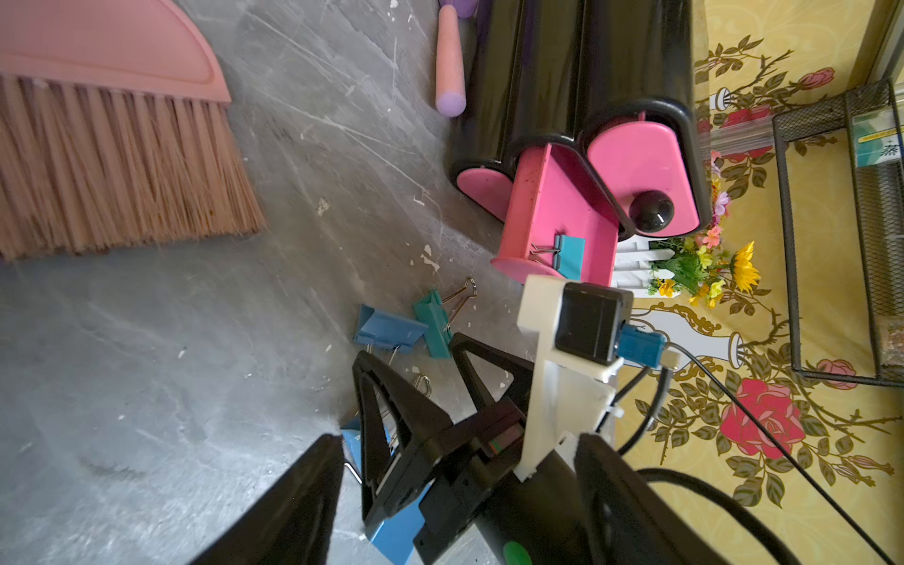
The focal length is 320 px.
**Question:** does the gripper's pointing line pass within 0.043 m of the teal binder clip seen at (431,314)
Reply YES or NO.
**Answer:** NO

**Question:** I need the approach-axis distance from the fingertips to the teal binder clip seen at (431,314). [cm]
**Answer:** Roughly 15.5 cm

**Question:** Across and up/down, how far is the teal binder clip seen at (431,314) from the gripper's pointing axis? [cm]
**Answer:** Left: 1.8 cm, then down: 5.7 cm

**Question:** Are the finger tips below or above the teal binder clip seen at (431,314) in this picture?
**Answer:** Below

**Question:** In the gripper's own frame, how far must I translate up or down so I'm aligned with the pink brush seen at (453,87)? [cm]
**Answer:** Up: 9.9 cm

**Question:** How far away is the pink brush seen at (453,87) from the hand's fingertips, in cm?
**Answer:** Roughly 25.1 cm

